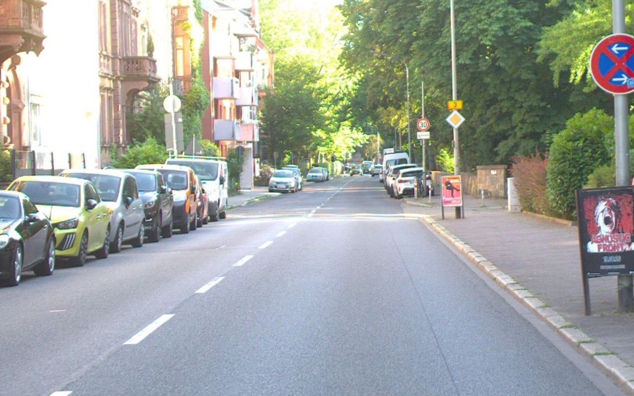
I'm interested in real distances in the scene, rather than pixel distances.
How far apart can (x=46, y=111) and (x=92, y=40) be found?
7876mm

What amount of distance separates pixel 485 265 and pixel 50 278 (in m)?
6.76

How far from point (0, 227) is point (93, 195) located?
19.9ft

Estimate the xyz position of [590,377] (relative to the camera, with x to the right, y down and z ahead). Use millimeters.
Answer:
(2022, 1319, 12595)

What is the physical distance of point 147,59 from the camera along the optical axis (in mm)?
71349

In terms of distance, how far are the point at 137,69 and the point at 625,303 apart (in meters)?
54.5

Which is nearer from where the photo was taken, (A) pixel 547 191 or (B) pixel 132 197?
(B) pixel 132 197

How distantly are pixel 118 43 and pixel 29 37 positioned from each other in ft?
79.7

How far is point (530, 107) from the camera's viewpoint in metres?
74.6

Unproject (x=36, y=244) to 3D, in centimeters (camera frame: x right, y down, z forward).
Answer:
(-391, 65, 2400)

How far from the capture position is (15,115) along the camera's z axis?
4709 cm

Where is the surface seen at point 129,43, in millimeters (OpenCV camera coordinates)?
(-7647, -6258, 70242)

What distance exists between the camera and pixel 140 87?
71.3 metres

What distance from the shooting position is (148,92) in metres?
73.9

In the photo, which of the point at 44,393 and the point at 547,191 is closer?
the point at 44,393

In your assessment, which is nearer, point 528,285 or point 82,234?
point 528,285

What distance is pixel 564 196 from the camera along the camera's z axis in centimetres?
4062

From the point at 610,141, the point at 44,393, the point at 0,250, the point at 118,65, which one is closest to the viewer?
the point at 44,393

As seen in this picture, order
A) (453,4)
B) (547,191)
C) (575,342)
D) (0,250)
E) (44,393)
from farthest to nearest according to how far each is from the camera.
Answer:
(453,4), (547,191), (0,250), (575,342), (44,393)

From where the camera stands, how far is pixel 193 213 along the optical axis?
4274 centimetres

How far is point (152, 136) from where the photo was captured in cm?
7256

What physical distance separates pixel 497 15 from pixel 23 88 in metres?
25.7

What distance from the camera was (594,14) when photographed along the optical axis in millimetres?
64468
